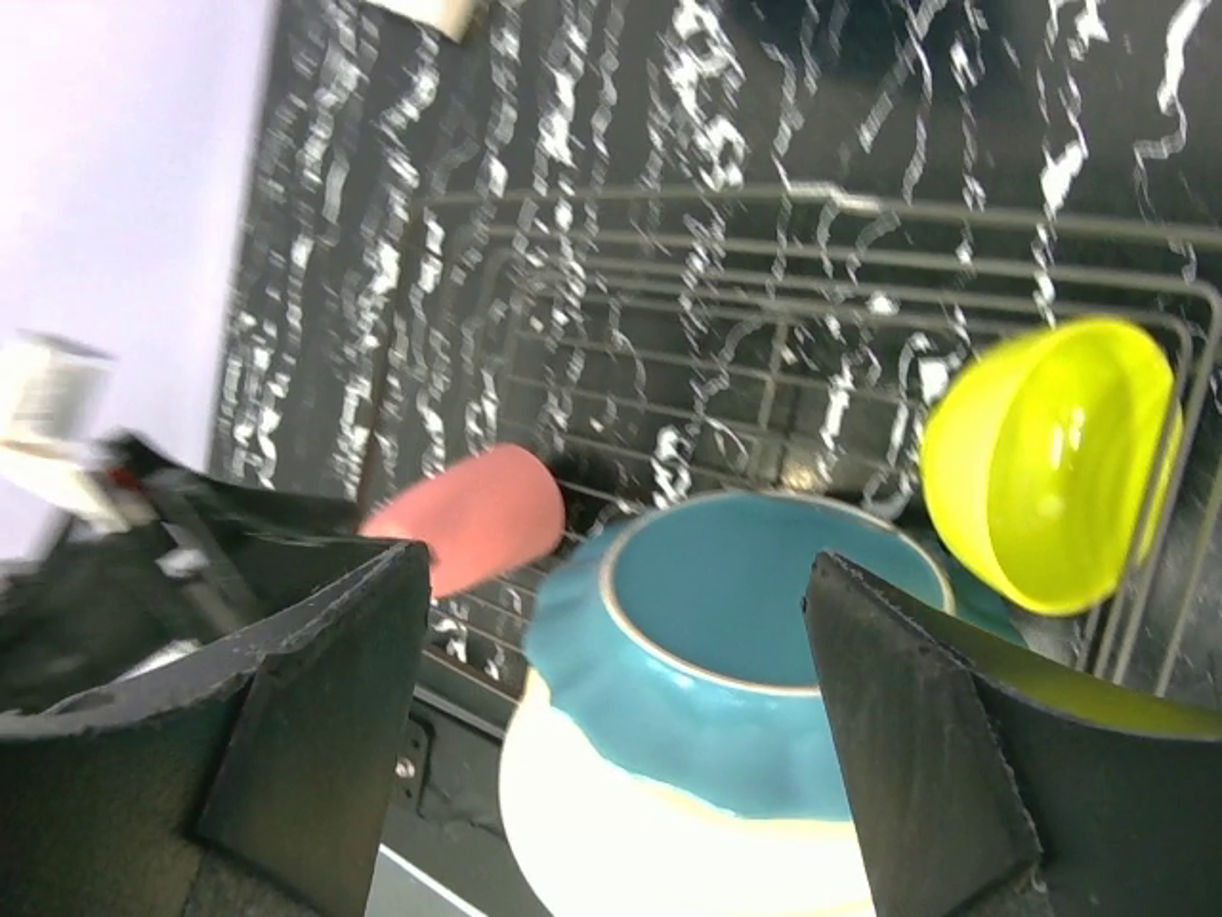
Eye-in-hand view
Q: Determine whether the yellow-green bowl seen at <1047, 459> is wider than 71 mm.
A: Yes.
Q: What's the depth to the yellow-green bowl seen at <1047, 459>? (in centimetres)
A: About 31 cm.
